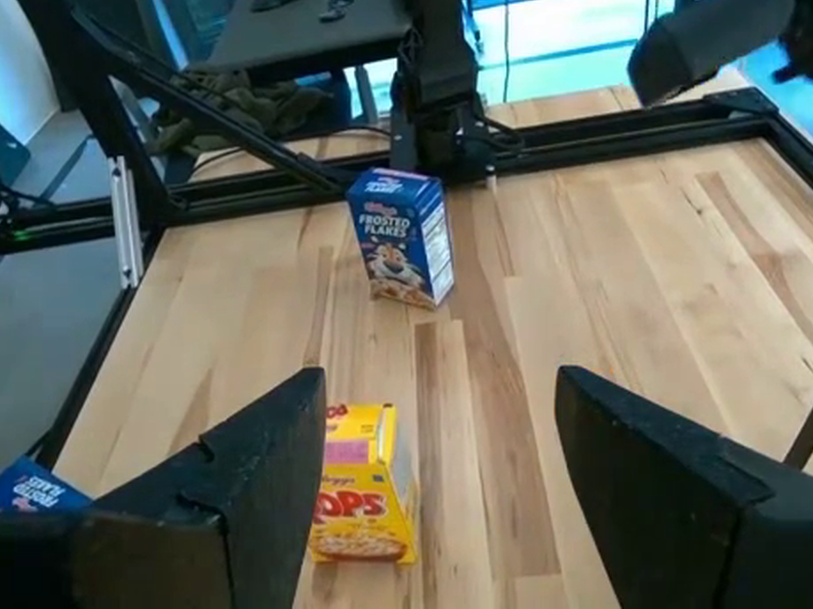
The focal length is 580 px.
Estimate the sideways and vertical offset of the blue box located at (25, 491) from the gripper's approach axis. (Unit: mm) 220 millimetres to the left, 164 millimetres down.
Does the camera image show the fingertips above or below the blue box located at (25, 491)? Above.
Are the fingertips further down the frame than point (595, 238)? Yes.
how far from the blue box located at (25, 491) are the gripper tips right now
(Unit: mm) 321 millimetres.
